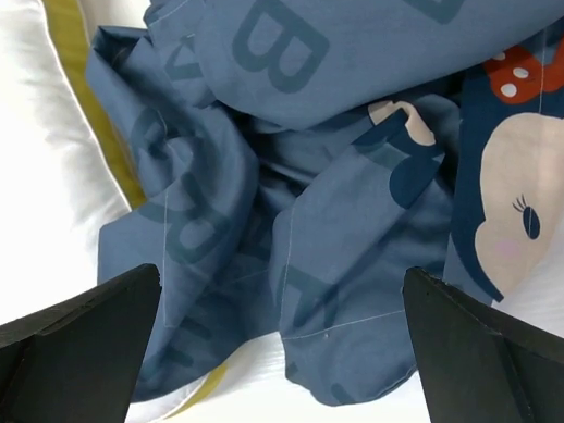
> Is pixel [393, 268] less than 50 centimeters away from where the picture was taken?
yes
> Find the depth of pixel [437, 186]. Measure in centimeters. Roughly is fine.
25 centimeters
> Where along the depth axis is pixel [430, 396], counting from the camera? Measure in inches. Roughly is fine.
5 inches
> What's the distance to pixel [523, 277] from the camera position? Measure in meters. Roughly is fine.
0.23 meters
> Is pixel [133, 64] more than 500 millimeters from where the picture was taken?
no
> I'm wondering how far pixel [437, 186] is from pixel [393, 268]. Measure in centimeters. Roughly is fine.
6 centimeters
